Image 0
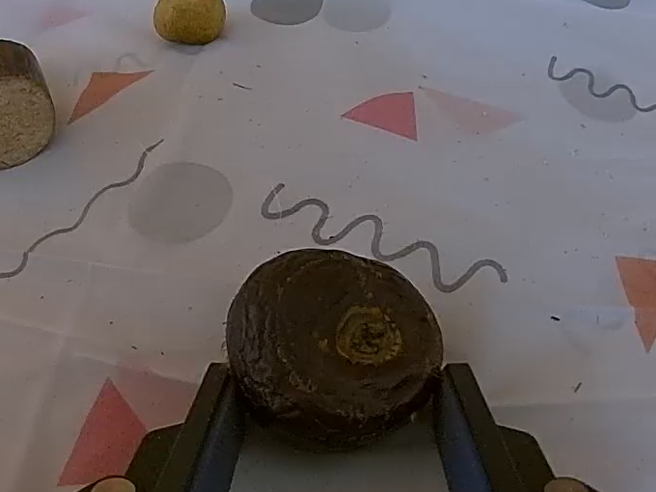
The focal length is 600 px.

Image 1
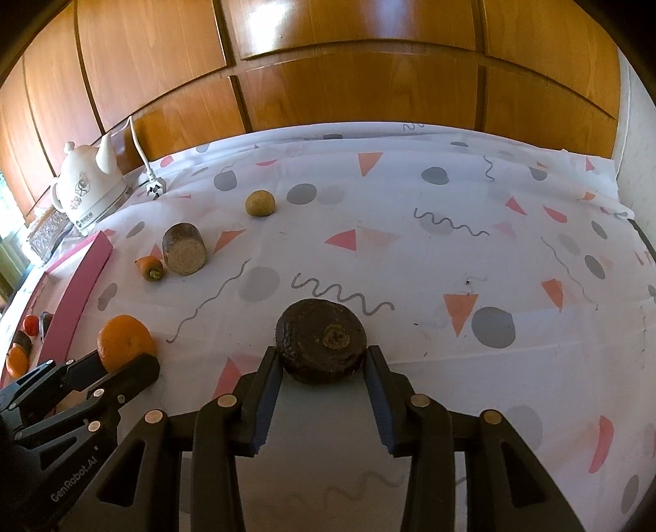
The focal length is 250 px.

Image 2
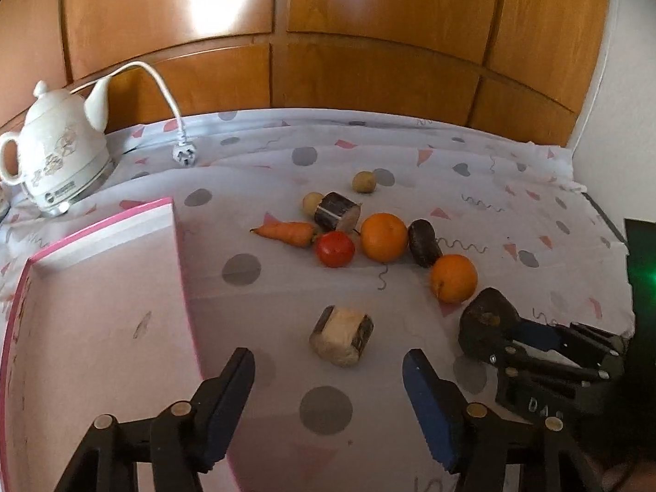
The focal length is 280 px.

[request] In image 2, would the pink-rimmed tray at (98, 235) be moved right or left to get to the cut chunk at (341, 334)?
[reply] Right
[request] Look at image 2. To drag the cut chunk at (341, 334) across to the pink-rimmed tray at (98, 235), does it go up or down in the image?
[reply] Up
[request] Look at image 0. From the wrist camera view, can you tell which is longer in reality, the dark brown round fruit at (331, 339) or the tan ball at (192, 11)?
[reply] The dark brown round fruit
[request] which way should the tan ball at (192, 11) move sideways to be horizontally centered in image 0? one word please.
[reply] Right
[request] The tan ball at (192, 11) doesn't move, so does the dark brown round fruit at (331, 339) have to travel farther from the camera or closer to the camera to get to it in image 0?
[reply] Farther
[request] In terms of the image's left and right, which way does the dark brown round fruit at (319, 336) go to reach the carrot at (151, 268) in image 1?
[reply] Left
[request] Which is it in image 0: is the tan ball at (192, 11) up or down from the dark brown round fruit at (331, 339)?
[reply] Up
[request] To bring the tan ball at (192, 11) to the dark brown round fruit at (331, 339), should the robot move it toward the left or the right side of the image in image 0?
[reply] Right
